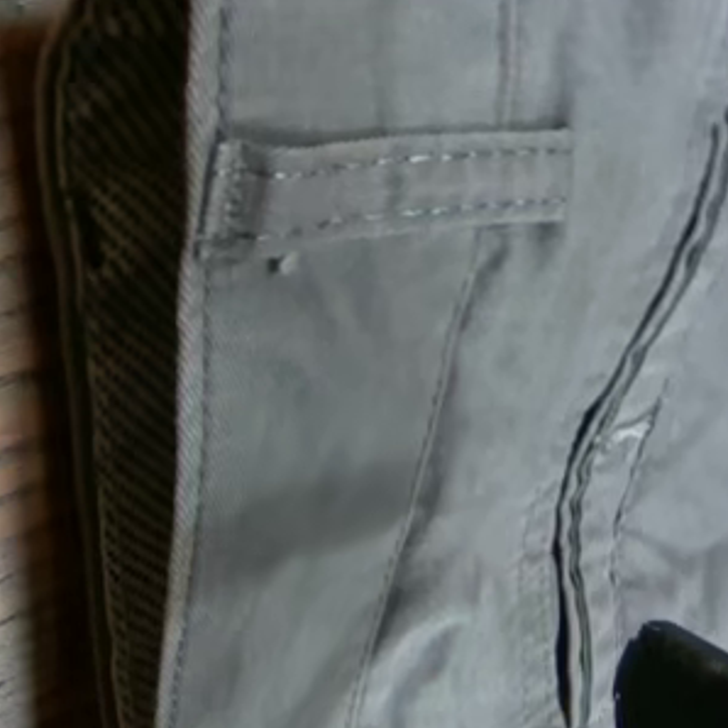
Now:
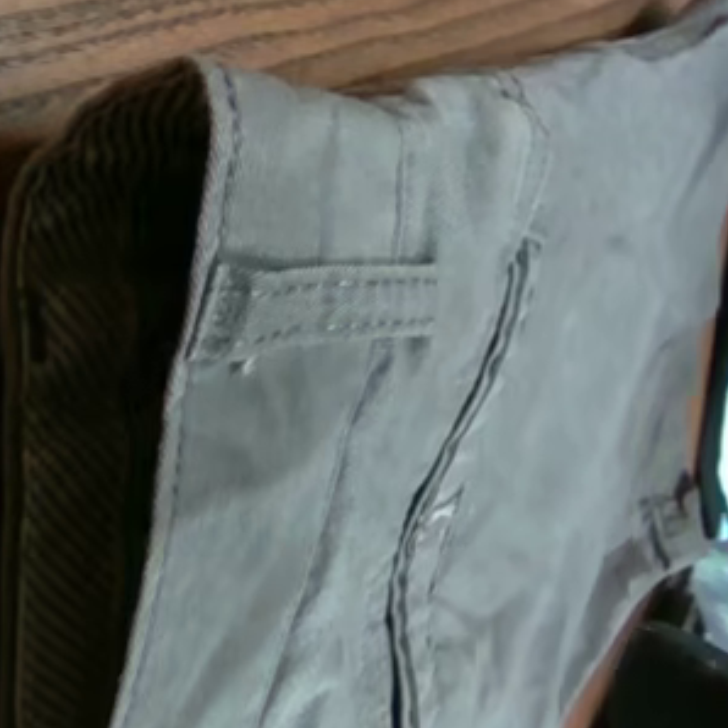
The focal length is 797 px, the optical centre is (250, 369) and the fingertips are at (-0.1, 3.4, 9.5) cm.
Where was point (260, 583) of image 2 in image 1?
[344, 508]
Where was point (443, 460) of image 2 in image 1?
[625, 371]
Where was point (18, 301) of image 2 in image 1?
[63, 202]
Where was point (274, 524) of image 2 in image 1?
[351, 445]
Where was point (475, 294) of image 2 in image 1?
[642, 165]
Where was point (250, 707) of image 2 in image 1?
[357, 636]
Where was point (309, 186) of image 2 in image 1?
[352, 36]
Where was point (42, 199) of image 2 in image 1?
[75, 84]
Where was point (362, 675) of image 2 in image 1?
[517, 609]
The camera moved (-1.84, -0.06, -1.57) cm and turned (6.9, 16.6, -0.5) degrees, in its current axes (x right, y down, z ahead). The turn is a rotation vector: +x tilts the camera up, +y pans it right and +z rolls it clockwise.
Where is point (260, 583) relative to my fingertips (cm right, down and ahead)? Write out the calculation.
Match in image 1: (344, 508)
Lens distortion: small
With the camera's turn undone = (344, 508) rotated by (-6.9, -16.6, 0.5) degrees = (109, 612)
Shift in x = 109 - 260 = -151 px
Pixels from centre = 109 - 250 = -141 px
Depth = (focal length * move right - pixels from centre * move ahead) / shift = (797 * (-1.84) - (-141) * (-1.57)) / (-151) = (-1466.48 - 221.37) / (-151) = -1687.85 / (-151) = 11.2 cm
Right of the camera = (x - centre x) * depth / focal length = (260 - 250) * 11.2 / 797 = 0.1 cm
Down from the camera = (y - centre y) * depth / focal length = (583 - 369) * 11.2 / 797 = 3.0 cm
From the fingertips = (right, down, depth) - fingertips = (0.1, 3.0, 11.2) - (-0.1, 3.4, 9.5) = (0.2, -0.4, 1.7) cm
Between the fingers? no
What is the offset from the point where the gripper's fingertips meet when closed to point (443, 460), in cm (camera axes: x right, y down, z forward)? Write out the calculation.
Match in image 1: (625, 371)
Lens distortion: small
With the camera's turn undone = (625, 371) rotated by (-6.9, -16.6, 0.5) degrees = (372, 466)
Shift in x = 372 - 443 = -71 px
Pixels from centre = 372 - 250 = 122 px
Depth = (focal length * move right - pixels from centre * move ahead) / shift = (797 * (-1.84) - 122 * (-1.57)) / (-71) = (-1466.48 - (-191.54)) / (-71) = -1274.94 / (-71) = 18.0 cm
Right of the camera = (x - centre x) * depth / focal length = (443 - 250) * 18.0 / 797 = 4.4 cm
Down from the camera = (y - centre y) * depth / focal length = (460 - 369) * 18.0 / 797 = 2.1 cm
From the fingertips = (right, down, depth) - fingertips = (4.4, 2.1, 18.0) - (-0.1, 3.4, 9.5) = (4.5, -1.3, 8.5) cm
Between the fingers? no
